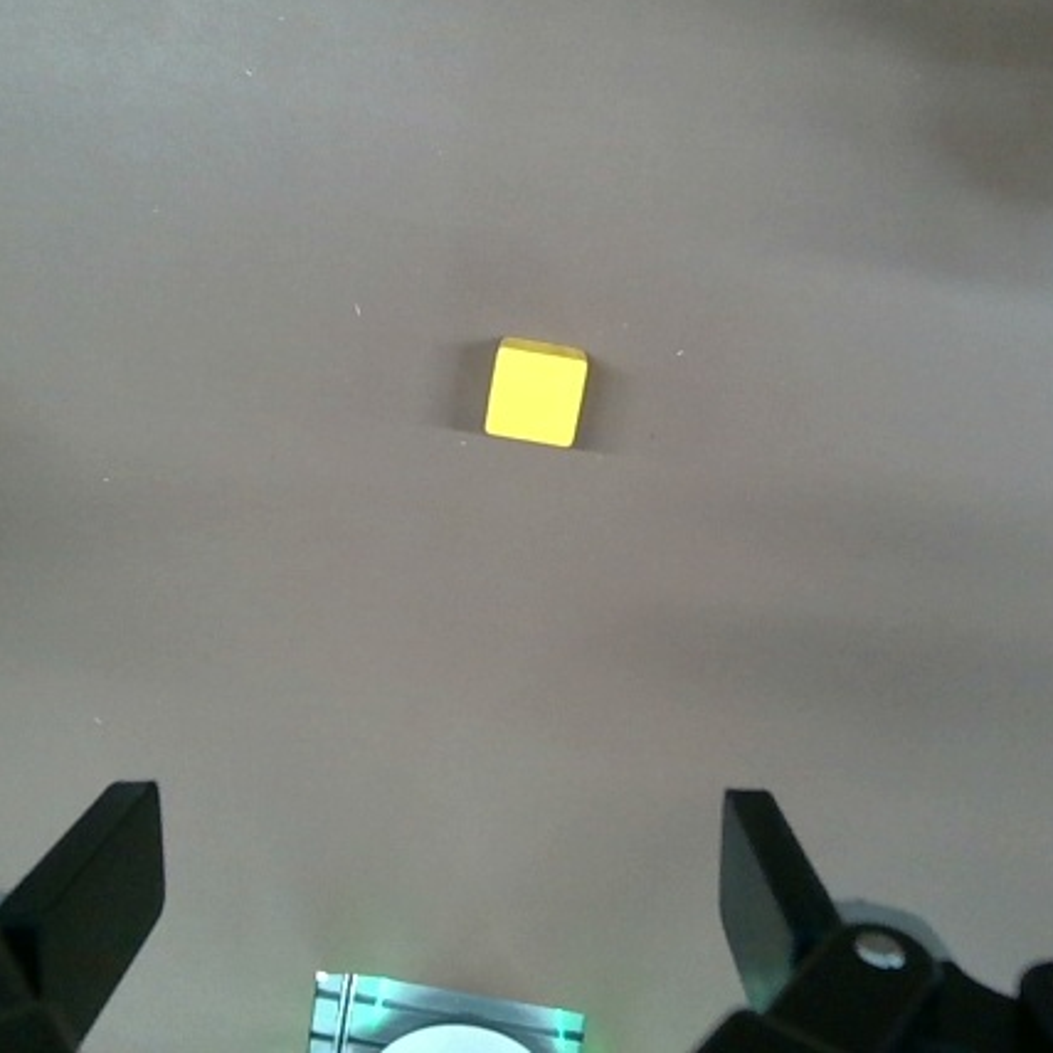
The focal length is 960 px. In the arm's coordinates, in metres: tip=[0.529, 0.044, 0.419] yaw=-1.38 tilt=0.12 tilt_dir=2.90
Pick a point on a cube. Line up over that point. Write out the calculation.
Cube: pixel (536, 390)
Where the gripper would land: (521, 422)
Gap right in the picture: about 0.008 m
Gap up in the picture: about 0.017 m
Picture right, in the arm's axes = (cos(yaw), sin(yaw)) = (cos(-1.38), sin(-1.38)) = (0.190, -0.982)
Picture up, in the arm's axes = (-sin(yaw), cos(yaw)) = (0.982, 0.190)
Move = gap right * picture right + gap up * picture up = 0.008 * (0.190, -0.982) + 0.017 * (0.982, 0.190) = (0.018, -0.005) m
New position = tip + move = (0.529, 0.044) + (0.018, -0.005) = (0.547, 0.039) m
Distance to move = sqrt(0.018^2 + (-0.005)^2) = 0.019 m
Lined up before the move (within 0.02 m)? 0.019 < 0.02, so yes
